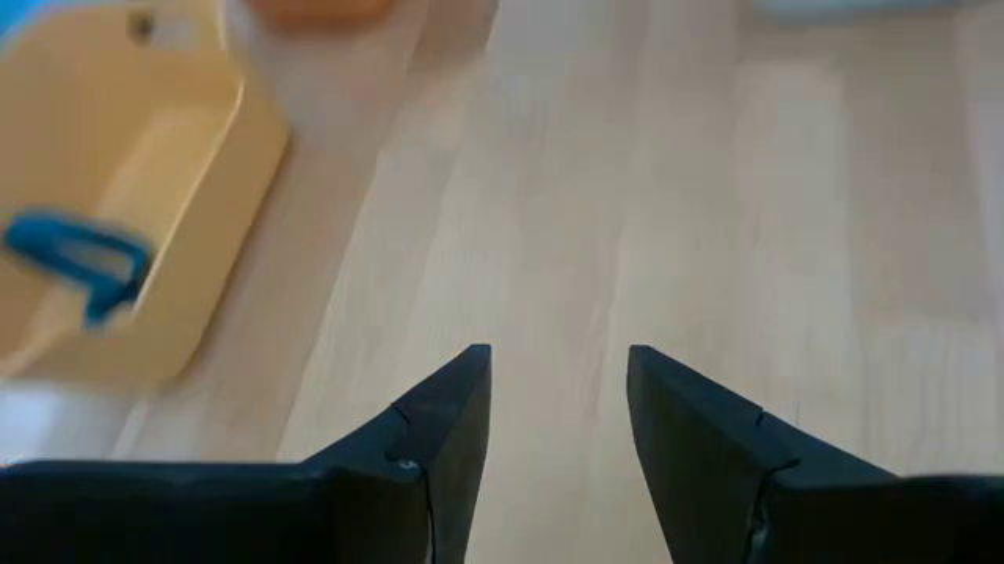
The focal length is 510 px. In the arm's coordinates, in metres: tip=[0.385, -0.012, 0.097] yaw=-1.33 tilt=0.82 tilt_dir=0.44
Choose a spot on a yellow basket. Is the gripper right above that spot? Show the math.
Yellow basket: at (145, 133)
Going straight down, the gripper lands at: (590, 447)
Error right in the picture ≈ -0.275 m
Error up in the picture ≈ 0.205 m
Picture right, in the arm's axes = (cos(yaw), sin(yaw)) = (cos(-1.33), sin(-1.33)) = (0.238, -0.971)
Picture up, in the arm's axes = (-sin(yaw), cos(yaw)) = (0.971, 0.238)
Move = error right × picture right + error up × picture up = -0.275 × (0.238, -0.971) + 0.205 × (0.971, 0.238) = (0.134, 0.316) m
Goal = tip + move = (0.385, -0.012) + (0.134, 0.316) = (0.519, 0.304) m
Distance to move = √(0.134² + 0.316²) = 0.343 m
Lined up (within 0.02 m)? 0.343 ≥ 0.02, so no
